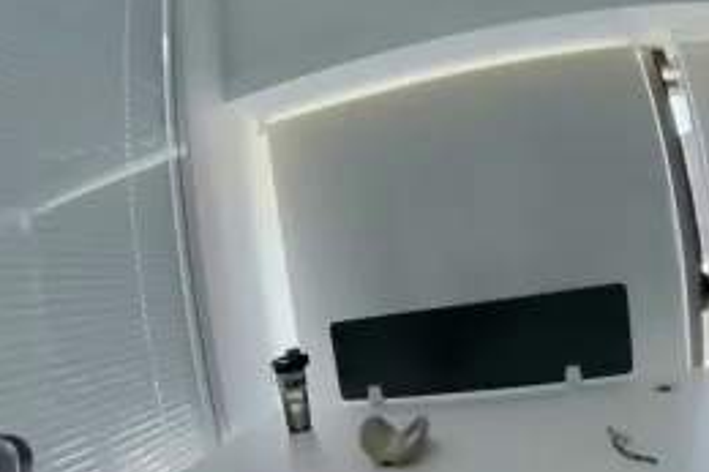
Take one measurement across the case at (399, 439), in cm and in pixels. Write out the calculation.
Actual span ≈ 12.9 cm
Edges: (362, 435), (427, 443)
Apparent span = √((427 − 362)² + (443 − 435)²) = 65 px
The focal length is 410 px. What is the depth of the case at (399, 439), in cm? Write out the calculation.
Distance = focal length × actual span ÷ apparent span = 410 × 12.9 ÷ 65 = 81.4 cm
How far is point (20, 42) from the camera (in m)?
0.66
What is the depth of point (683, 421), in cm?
64.5
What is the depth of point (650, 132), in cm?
105.5
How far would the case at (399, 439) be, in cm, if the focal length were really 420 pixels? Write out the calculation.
Distance = focal length × actual span ÷ apparent span = 420 × 12.9 ÷ 65 = 83.4 cm
